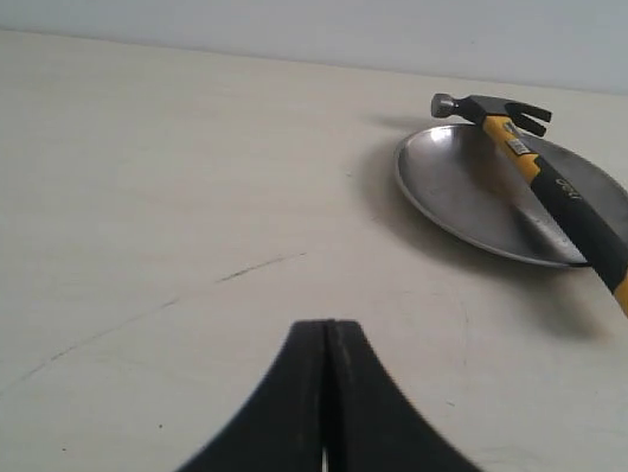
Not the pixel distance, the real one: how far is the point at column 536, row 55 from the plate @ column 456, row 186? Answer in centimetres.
29.4 cm

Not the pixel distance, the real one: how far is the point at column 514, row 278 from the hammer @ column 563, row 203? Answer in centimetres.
6.7 cm

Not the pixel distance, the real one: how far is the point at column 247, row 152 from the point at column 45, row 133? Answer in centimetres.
16.3 cm

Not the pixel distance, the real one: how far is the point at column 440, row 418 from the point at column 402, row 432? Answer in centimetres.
25.0 cm

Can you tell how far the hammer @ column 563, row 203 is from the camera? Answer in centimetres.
42.1 cm

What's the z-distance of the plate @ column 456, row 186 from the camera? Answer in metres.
0.491 m

